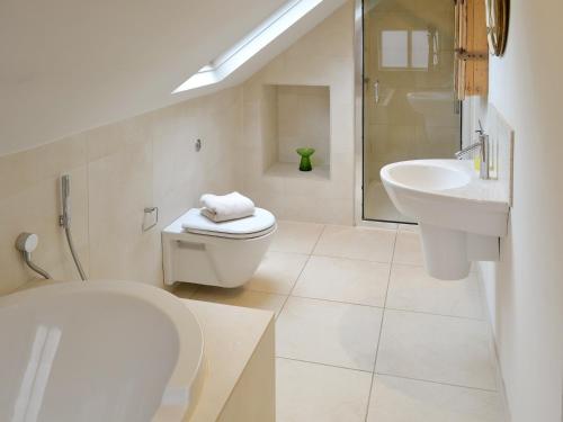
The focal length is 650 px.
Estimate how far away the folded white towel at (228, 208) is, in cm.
344.7
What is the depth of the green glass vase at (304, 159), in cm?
487.1
